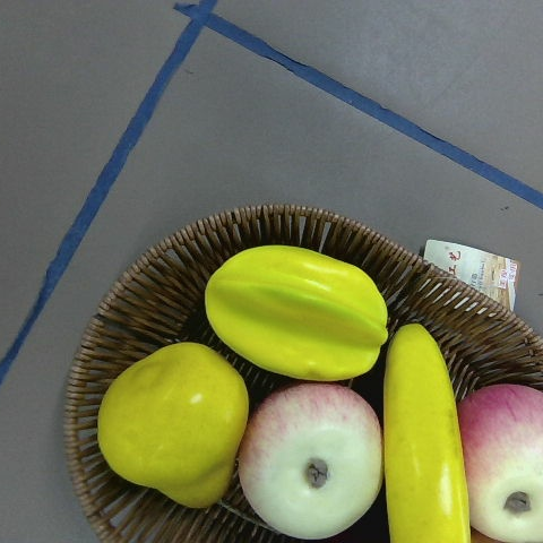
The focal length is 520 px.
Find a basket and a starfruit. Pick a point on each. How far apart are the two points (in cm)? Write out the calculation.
Basket: at (153, 308), depth ≈ 30.7 cm
Starfruit: at (296, 310), depth ≈ 27.3 cm
Difference across the image ≈ 8.5 cm
Depth difference = 30.7 - 27.3 = 3.4 cm
Straight-line distance = sqrt(difference across the image^2 + depth difference^2) = sqrt(8.5^2 + 3.4^2) = 9.2 cm
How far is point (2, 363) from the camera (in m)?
0.316
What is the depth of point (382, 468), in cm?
27.1
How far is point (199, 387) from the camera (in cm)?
26.3
